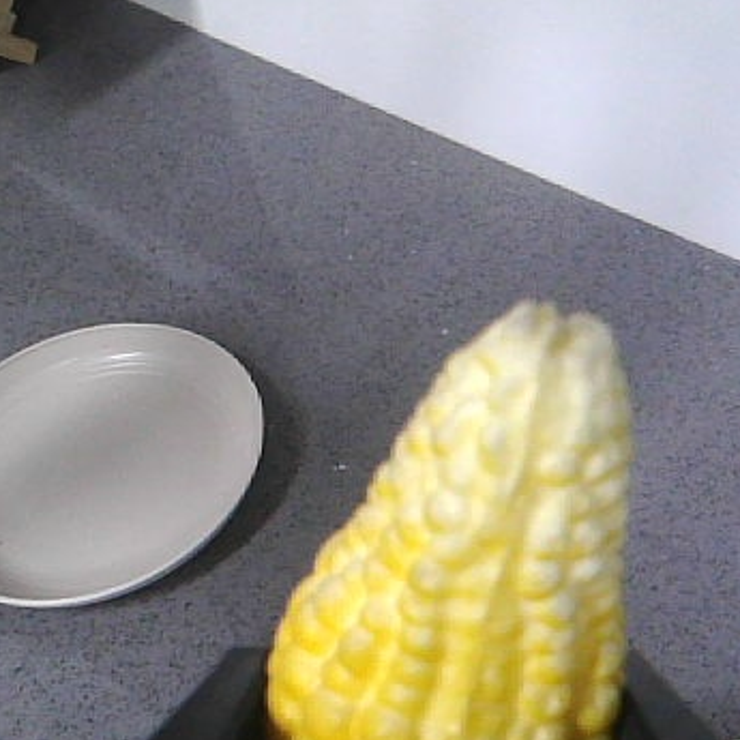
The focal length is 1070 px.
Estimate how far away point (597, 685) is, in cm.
10.4
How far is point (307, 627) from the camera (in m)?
0.107
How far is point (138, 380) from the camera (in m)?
0.682
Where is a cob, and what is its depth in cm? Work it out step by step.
Pixel: (445, 668)
Opposite edges: (274, 645), (620, 679)
Span in pixels = sqrt((620 - 274)**2 + (679 - 645)**2) = 348 px
Actual span ~ 3.5 cm
Distance from the camera = focal length * actual span / span in pixels = 1070 * 3.5 / 348 = 10.8 cm
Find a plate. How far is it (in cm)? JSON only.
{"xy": [97, 453], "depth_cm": 64.9}
